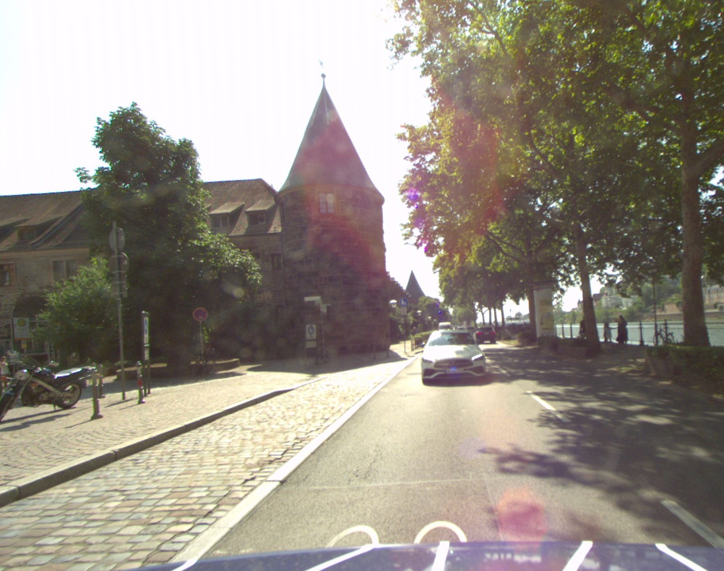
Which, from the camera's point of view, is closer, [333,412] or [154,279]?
[333,412]

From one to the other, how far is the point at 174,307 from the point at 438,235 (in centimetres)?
1674

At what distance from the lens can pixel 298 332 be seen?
101 feet

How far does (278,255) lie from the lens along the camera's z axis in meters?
34.4

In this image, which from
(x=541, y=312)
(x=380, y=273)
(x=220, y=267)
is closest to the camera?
(x=220, y=267)

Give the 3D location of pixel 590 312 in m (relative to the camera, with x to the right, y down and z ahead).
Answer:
(10.46, 1.16, 17.66)

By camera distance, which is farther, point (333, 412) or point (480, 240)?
point (480, 240)

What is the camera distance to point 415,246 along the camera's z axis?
99.1 ft

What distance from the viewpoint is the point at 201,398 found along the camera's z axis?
10.9 metres

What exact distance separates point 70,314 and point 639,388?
101 feet

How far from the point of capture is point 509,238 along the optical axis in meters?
33.9

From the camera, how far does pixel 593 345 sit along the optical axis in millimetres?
17339

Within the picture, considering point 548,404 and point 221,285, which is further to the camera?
point 221,285

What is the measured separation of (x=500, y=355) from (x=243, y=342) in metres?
18.9

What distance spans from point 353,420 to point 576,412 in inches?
160

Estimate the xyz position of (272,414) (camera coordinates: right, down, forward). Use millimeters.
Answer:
(-1742, 2647, 8830)

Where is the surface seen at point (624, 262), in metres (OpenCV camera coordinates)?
(16.67, -1.61, 24.39)

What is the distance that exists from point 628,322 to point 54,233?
43267mm

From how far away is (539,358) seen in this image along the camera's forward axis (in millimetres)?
17521

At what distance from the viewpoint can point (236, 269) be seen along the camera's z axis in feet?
72.0

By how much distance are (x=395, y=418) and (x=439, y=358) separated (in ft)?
12.3

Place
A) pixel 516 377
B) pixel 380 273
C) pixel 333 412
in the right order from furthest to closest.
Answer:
pixel 380 273
pixel 516 377
pixel 333 412

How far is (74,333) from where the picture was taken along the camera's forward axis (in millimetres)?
27094
